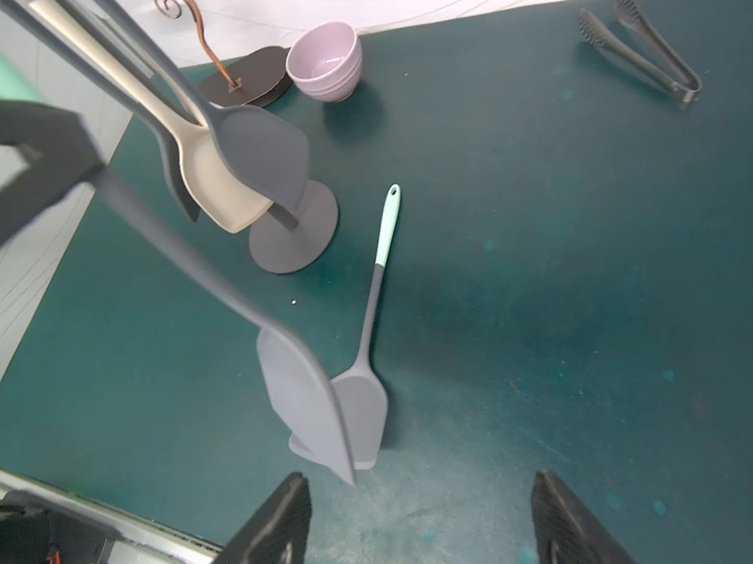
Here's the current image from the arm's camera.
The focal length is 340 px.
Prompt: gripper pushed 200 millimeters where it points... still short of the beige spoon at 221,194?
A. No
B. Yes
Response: B.

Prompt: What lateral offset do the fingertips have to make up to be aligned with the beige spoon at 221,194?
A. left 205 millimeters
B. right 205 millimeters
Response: A.

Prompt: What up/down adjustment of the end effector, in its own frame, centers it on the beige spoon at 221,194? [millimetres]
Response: up 17 millimeters

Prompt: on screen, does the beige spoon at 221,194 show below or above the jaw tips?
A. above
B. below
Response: A.

